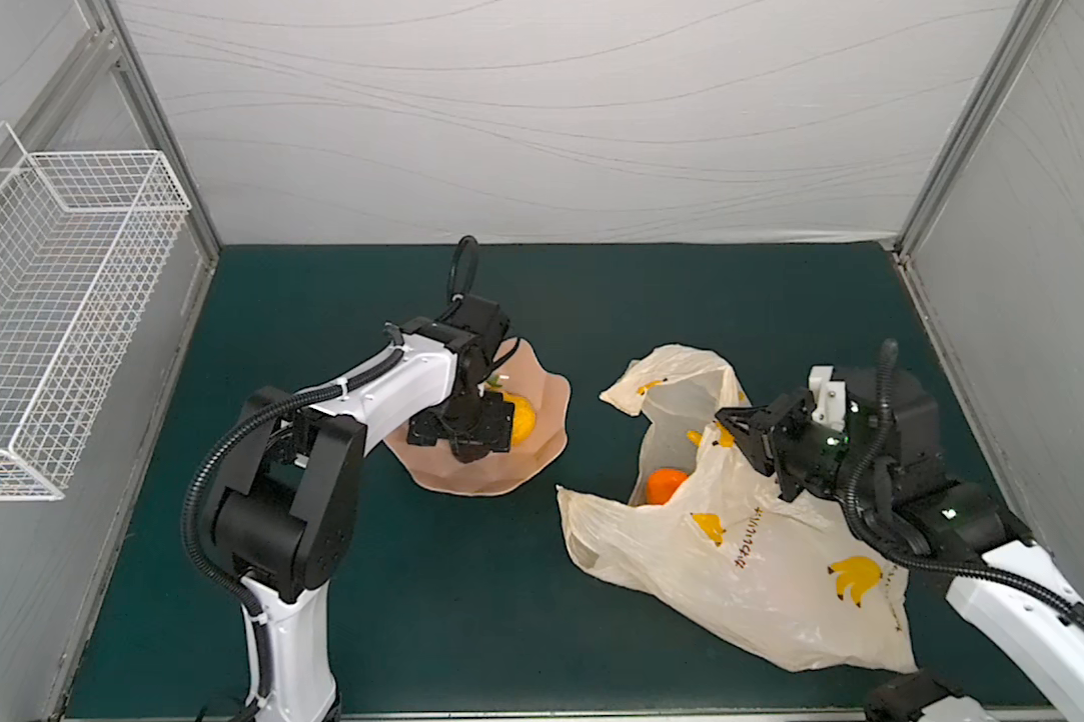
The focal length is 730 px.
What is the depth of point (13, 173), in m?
0.755
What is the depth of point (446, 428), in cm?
84.6
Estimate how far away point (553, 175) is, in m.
1.169
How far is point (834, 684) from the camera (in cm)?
80.2
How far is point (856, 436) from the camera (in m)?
0.608
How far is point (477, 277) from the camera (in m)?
0.855
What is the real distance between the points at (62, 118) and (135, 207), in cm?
21.9
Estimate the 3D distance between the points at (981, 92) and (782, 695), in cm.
85.7
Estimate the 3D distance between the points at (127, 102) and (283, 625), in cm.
80.1
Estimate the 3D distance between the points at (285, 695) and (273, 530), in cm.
18.6
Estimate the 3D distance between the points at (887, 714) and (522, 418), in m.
0.509
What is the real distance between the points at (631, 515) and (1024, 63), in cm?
83.2
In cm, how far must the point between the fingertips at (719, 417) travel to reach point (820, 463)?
14.0
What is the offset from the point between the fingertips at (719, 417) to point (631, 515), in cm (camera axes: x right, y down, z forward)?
-10.2, 9.0, -5.6
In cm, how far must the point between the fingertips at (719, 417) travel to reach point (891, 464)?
21.4
